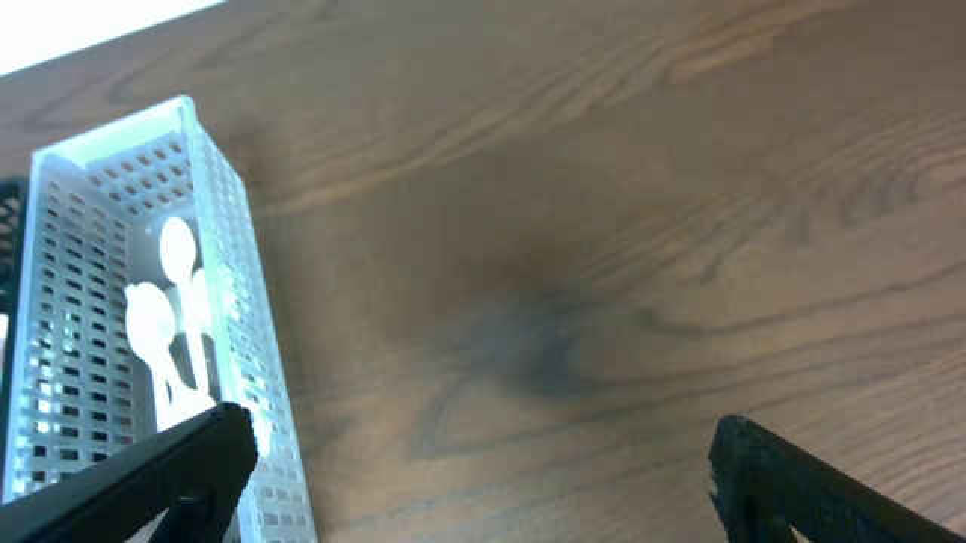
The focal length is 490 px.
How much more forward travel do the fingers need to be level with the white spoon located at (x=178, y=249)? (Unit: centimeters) Around 29.7 centimeters to go.
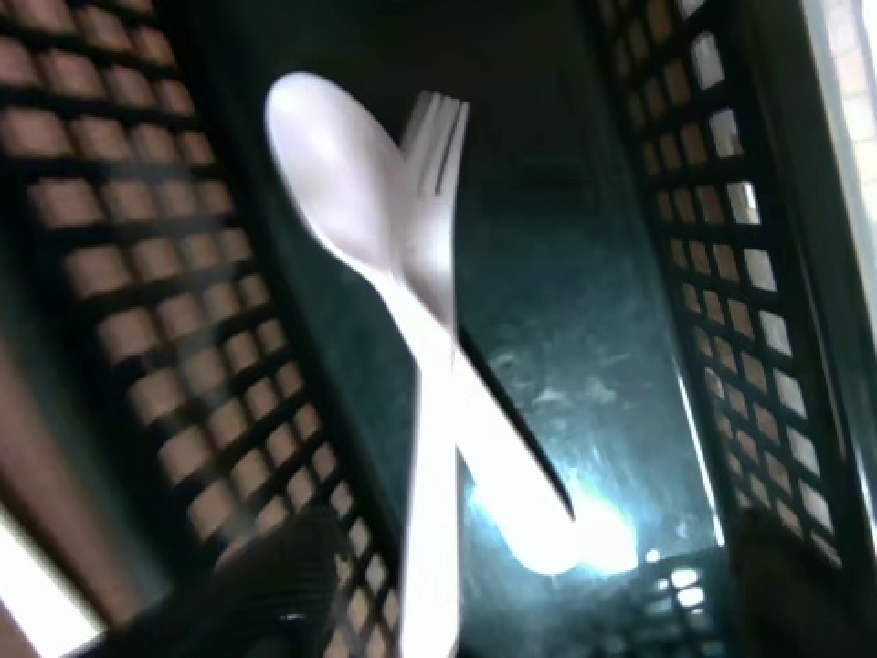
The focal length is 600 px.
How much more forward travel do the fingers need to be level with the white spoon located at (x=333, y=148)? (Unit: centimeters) Around 9.1 centimeters to go.
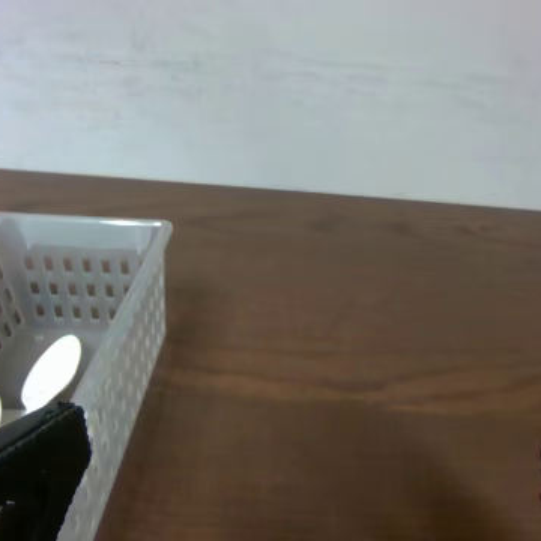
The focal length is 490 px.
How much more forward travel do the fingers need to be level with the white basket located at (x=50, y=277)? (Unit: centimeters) Around 23.9 centimeters to go.
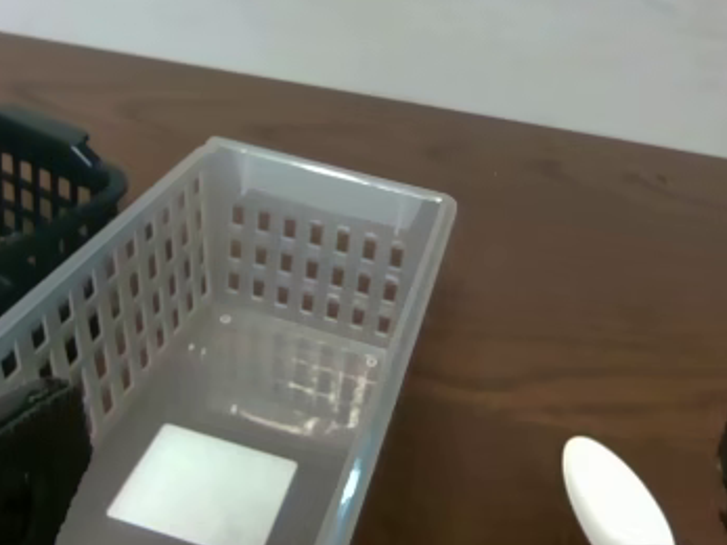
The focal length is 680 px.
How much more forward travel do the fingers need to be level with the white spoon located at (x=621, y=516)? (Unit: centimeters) Around 12.5 centimeters to go.
